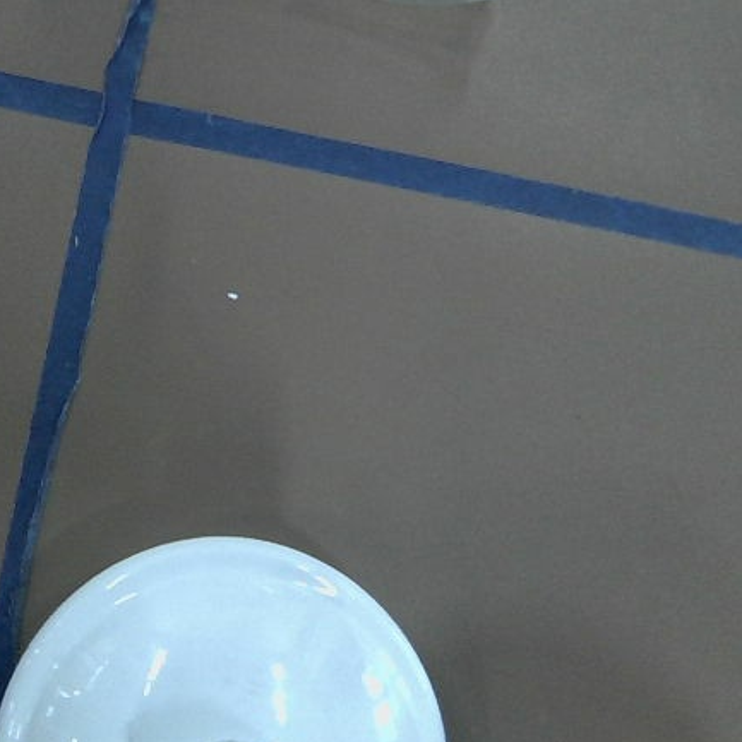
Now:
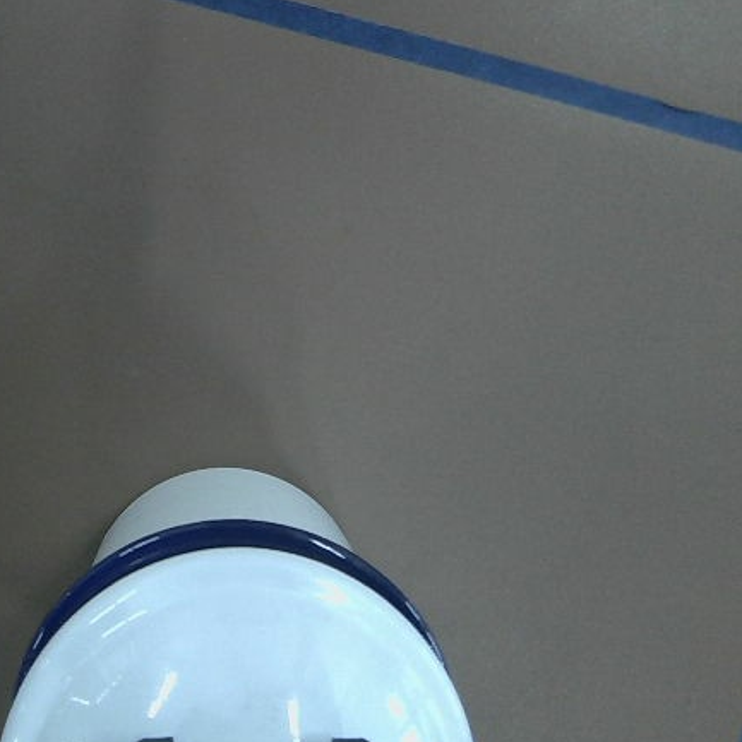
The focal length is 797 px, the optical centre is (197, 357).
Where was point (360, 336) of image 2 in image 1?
out of view
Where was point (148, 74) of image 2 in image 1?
[527, 313]
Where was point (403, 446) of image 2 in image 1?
out of view
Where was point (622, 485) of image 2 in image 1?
out of view
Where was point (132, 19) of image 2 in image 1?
[500, 245]
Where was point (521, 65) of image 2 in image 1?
out of view
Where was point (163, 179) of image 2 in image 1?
[561, 447]
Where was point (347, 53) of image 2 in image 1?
out of view
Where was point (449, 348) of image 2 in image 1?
out of view
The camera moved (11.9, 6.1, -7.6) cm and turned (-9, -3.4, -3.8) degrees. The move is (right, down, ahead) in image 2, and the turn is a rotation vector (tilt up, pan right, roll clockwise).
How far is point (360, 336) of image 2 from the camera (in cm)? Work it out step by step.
Same point in image 1: out of view, so can't triangulate
Depth by eye ~ 28.4 cm
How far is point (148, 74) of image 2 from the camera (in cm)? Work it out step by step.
Same point in image 1: (527, 313)
Lens distortion: small
Corrected for the turn = (527, 313) rotated by (9, 3.4, 3.8) degrees = (598, 207)
Shift in x = 598 - 148 = 450 px
Pixels from centre = 598 - 197 = 401 px
Depth = (focal length * move right - pixels from centre * move ahead) / shift = (797 * 11.9 - 401 * (-7.6)) / 450 = (9484.3 - (-3047.6)) / 450 = 12531.9 / 450 = 27.8 cm
